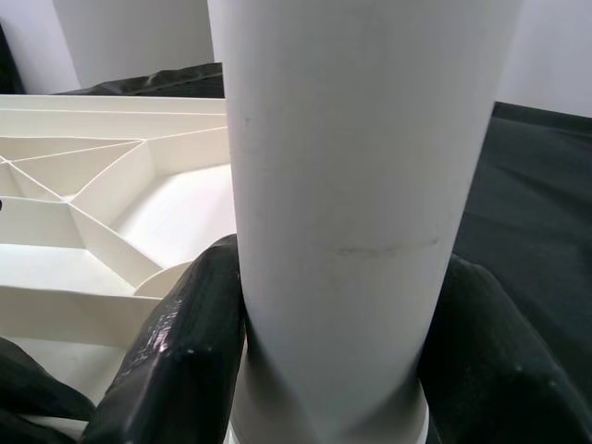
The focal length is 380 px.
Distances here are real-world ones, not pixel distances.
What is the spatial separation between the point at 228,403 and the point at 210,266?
2.4cm

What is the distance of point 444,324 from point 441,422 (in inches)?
0.67

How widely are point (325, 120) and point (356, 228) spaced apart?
0.049 ft

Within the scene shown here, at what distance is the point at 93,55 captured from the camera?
0.892 m

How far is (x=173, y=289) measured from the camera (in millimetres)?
68

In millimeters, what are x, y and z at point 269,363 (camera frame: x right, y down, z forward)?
(-5, 26, 67)

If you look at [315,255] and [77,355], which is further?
[77,355]

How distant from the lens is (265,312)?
62mm

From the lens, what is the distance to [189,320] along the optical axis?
0.193ft

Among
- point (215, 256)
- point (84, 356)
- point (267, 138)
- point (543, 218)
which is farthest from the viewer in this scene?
point (543, 218)

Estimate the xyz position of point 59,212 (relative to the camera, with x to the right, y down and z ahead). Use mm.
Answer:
(-144, -3, 228)

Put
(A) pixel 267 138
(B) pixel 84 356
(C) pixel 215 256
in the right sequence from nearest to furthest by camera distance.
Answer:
(A) pixel 267 138
(C) pixel 215 256
(B) pixel 84 356

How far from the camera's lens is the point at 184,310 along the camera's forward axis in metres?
0.061

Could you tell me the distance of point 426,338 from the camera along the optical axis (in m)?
0.068

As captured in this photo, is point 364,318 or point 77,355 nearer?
point 364,318

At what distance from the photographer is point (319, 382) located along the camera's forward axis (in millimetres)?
63

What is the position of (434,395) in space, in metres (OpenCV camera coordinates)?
(0.025, 0.031, 0.066)

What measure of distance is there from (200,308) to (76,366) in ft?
0.450

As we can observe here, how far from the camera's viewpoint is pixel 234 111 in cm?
5.6

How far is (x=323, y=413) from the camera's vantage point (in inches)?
2.63

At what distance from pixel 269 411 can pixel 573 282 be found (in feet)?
0.736

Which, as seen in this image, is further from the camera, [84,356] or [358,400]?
[84,356]
